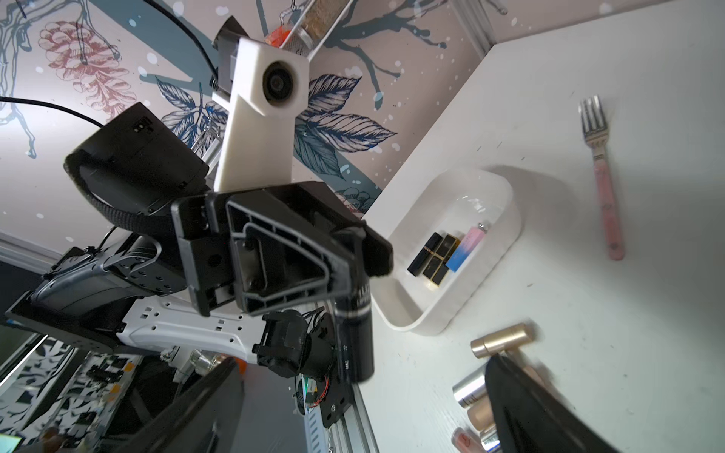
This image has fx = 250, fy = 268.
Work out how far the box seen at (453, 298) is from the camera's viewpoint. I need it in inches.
12.9in
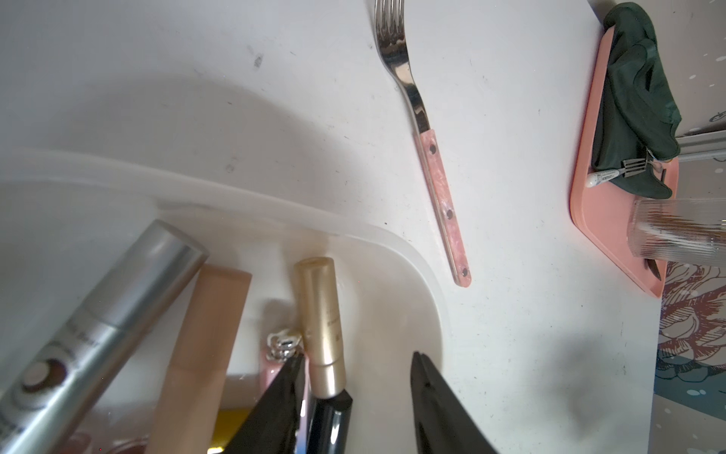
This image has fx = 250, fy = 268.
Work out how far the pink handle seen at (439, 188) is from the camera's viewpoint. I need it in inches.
7.0in
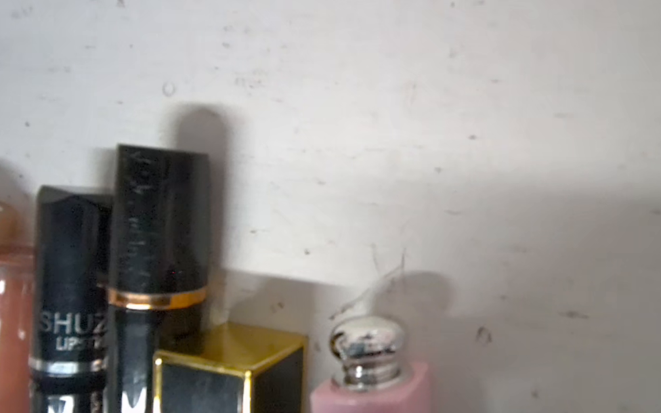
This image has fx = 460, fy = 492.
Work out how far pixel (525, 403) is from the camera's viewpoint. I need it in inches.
3.5in
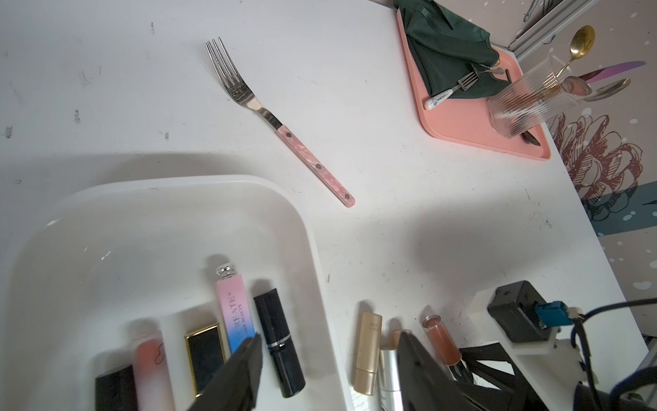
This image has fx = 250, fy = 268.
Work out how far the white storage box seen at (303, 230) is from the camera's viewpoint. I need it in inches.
7.5in
